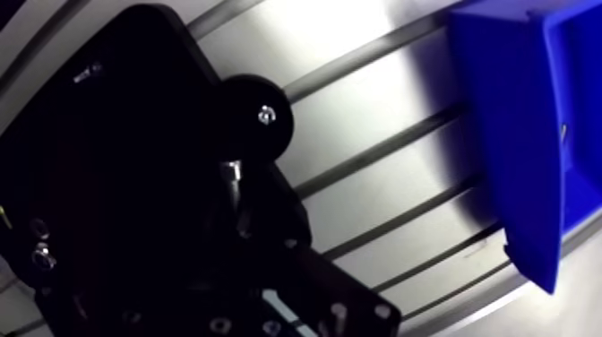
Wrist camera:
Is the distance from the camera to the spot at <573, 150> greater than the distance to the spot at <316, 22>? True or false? True.
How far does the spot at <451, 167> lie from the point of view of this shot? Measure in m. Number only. 0.186
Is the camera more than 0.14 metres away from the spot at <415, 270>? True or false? True.
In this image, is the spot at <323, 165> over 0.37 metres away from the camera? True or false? False.
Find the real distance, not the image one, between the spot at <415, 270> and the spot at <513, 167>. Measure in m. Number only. 0.113
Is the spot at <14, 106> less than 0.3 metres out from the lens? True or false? True.
